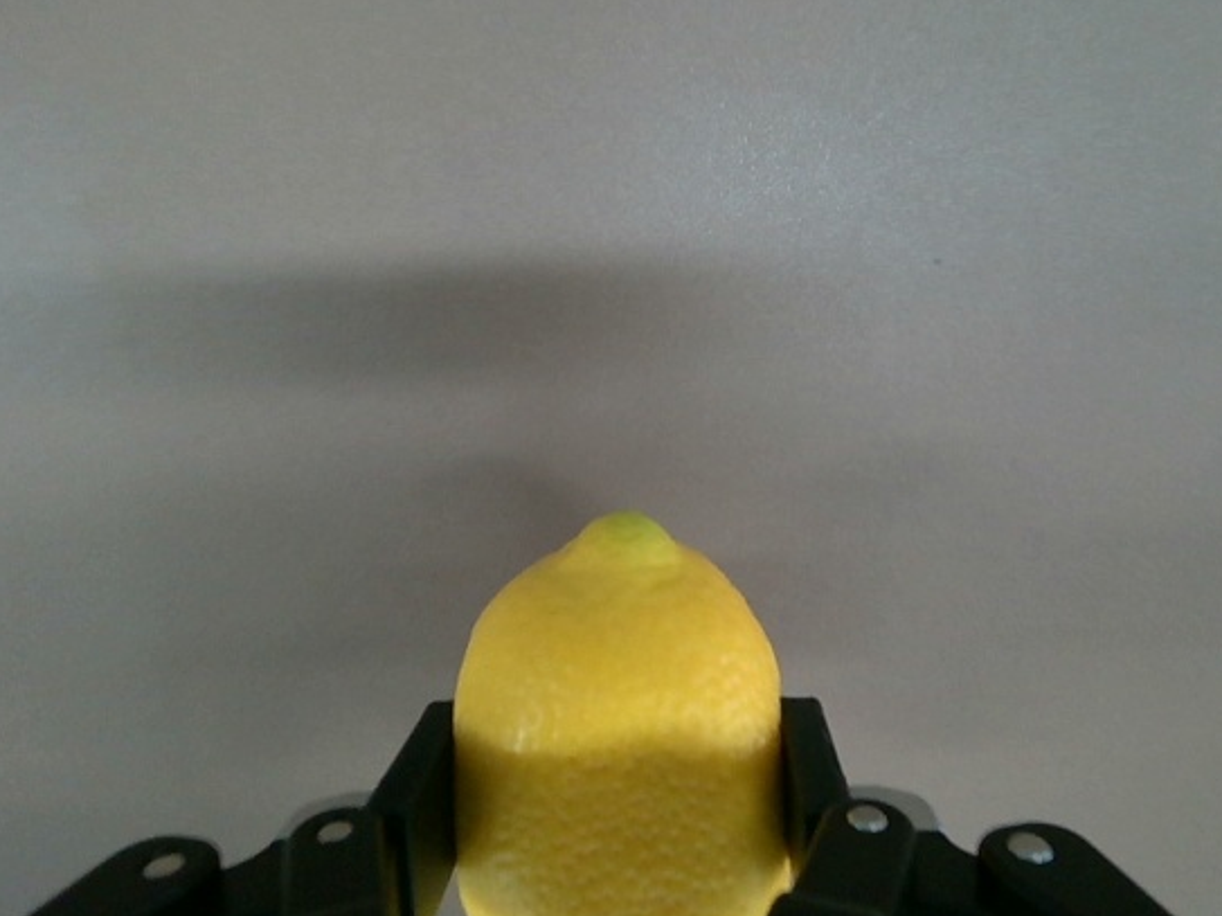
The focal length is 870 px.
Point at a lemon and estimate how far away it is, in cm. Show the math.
Position in the image: (617, 689)
Endpoints: (455, 739), (777, 734)
Size in pixels = √((777 - 455)² + (739 - 734)²) = 322 px
Actual size ≈ 5.3 cm
Distance from the camera = focal length · actual size / size in pixels = 870 · 5.3 / 322 = 14.3 cm
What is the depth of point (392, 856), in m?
0.114
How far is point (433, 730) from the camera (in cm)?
14.4
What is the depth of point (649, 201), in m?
0.224
